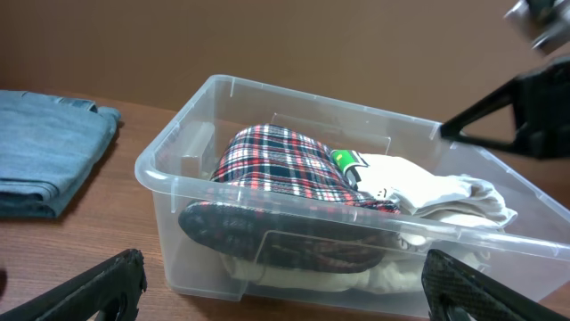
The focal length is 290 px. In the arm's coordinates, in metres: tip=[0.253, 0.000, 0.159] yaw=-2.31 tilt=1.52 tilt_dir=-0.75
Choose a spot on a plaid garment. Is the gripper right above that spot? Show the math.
Plaid garment: at (273, 160)
Spot straight below the gripper: below the image
Gap right in the image ~ 0.004 m
Gap up in the image ~ 0.209 m
Image right, in the arm's axes = (cos(yaw), sin(yaw)) = (cos(-2.31), sin(-2.31)) = (-0.674, -0.739)
Image up, in the arm's axes = (-sin(yaw), cos(yaw)) = (0.739, -0.674)
Move = gap right * image right + gap up * image up = 0.004 * (-0.674, -0.739) + 0.209 * (0.739, -0.674) = (0.152, -0.144) m
Goal = tip + move = (0.253, 0.000) + (0.152, -0.144) = (0.405, -0.144) m
Length of the move = sqrt(0.152**2 + (-0.144)**2) = 0.209 m
Lined up (within 0.02 m)? 0.209 >= 0.02, so no
